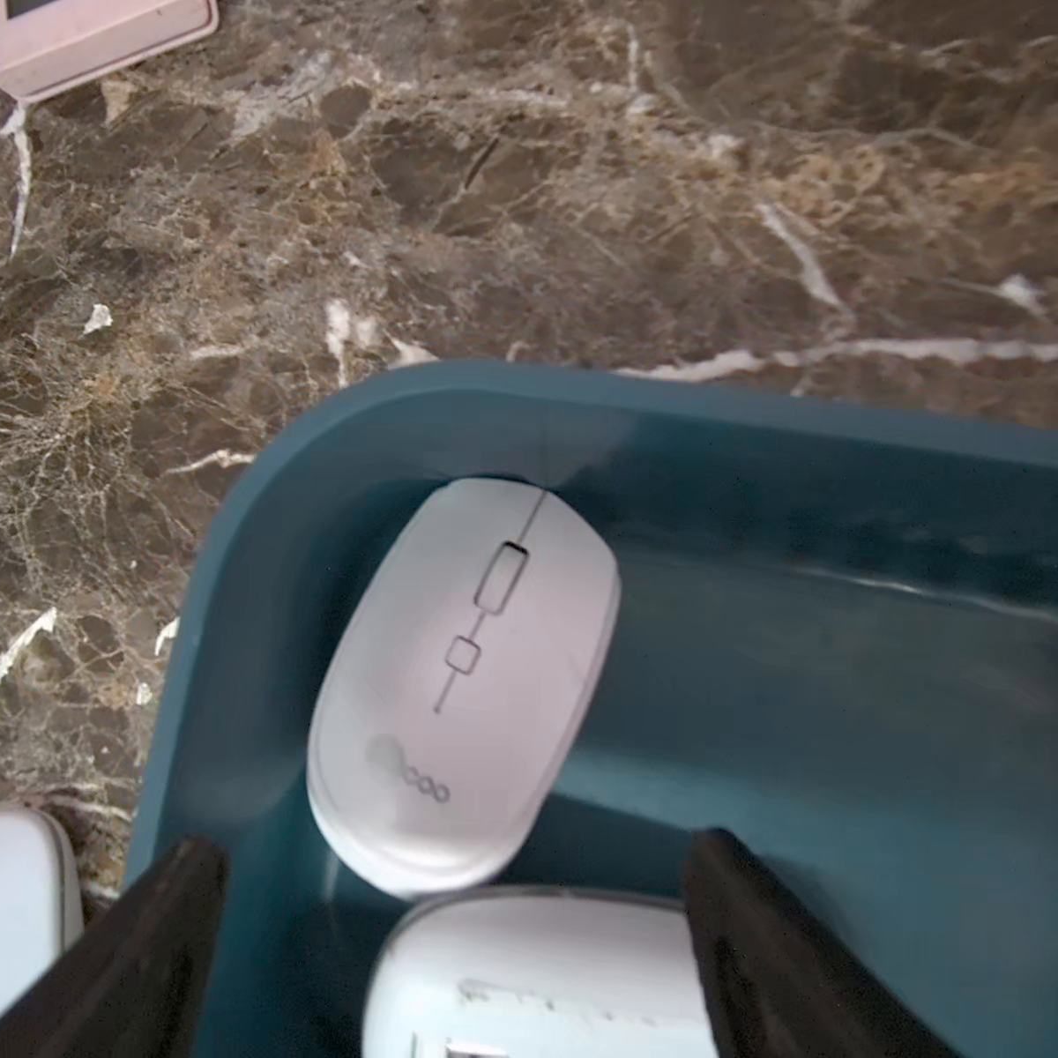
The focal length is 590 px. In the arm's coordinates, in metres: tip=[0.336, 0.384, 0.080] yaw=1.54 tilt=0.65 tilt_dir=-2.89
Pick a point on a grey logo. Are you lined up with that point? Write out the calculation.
Grey logo: pixel (387, 759)
Spot straight below the gripper: (480, 809)
Error right in the image ≈ -0.020 m
Error up in the image ≈ 0.008 m
Image right, in the arm's axes = (cos(yaw), sin(yaw)) = (cos(1.54), sin(1.54)) = (0.031, 1.000)
Image up, in the arm's axes = (-sin(yaw), cos(yaw)) = (-1.000, 0.031)
Move = error right × image right + error up × image up = -0.020 × (0.031, 1.000) + 0.008 × (-1.000, 0.031) = (-0.009, -0.020) m
New position = tip + move = (0.336, 0.384) + (-0.009, -0.020) = (0.327, 0.364) m
Distance to move = √((-0.009)² + (-0.020)²) = 0.022 m
Lined up (within 0.02 m)? 0.022 ≥ 0.02, so no
